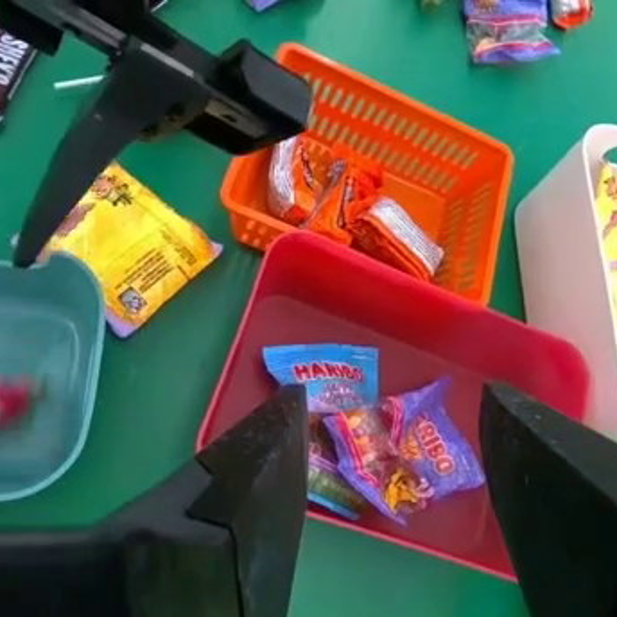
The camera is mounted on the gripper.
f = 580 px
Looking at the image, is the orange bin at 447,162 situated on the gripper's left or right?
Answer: Right
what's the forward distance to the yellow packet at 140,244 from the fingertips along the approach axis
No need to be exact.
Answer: 8 inches
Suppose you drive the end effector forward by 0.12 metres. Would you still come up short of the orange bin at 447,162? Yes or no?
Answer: Yes
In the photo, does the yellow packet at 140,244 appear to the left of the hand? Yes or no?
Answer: Yes
